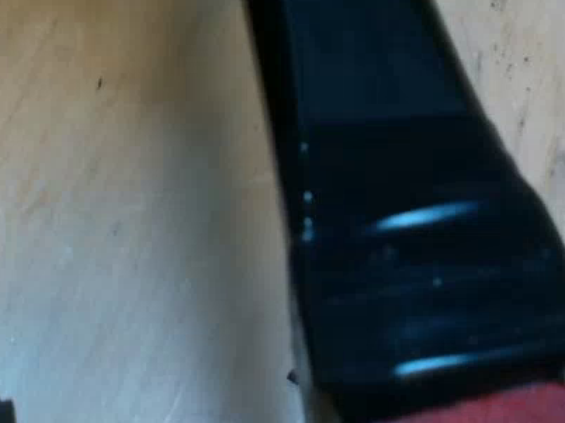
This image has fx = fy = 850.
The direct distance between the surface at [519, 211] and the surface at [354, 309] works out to 0.018 m.
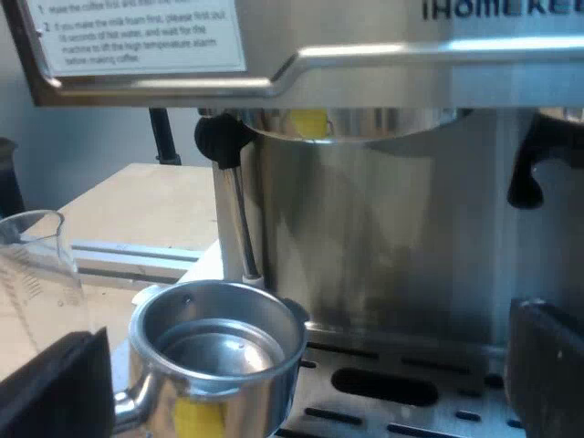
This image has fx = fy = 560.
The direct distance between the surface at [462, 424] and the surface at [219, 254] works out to 0.236 m.
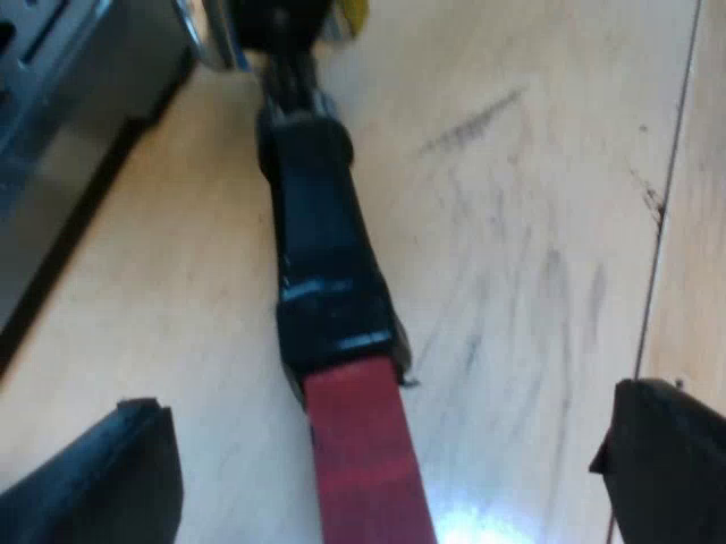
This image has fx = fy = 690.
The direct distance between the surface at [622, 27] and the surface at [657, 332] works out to 0.178 m.
